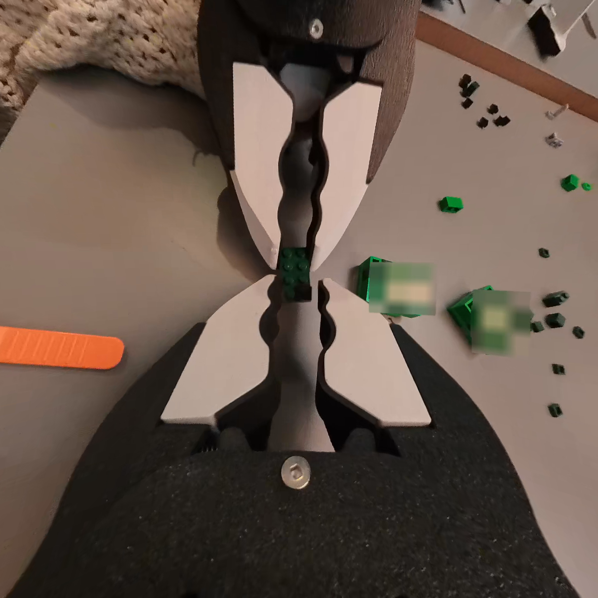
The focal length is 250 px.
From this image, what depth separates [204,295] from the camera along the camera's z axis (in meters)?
0.147

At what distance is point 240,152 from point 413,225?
5.91 inches

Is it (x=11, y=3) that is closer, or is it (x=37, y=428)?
(x=37, y=428)

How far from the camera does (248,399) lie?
0.067m

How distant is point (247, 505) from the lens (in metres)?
0.045

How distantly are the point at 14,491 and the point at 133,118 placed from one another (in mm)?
208

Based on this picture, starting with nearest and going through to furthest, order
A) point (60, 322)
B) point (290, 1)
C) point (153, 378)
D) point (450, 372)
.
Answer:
point (153, 378)
point (290, 1)
point (60, 322)
point (450, 372)

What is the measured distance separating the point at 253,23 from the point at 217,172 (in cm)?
8.4

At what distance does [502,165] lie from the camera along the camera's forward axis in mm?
261

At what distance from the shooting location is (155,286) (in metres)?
0.141

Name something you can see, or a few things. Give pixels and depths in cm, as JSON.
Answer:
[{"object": "crochet blanket", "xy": [81, 35], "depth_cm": 13.6}, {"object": "plate", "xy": [293, 270], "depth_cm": 14.4}]

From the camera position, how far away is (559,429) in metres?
0.189

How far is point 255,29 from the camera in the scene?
0.335ft

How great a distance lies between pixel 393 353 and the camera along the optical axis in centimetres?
8.2

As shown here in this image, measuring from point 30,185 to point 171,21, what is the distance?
0.392 feet

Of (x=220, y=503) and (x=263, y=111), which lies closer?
(x=220, y=503)

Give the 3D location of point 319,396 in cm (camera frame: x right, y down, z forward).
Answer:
(0.6, 2.9, 7.4)

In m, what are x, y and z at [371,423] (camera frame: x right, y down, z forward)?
(0.018, 0.031, 0.063)
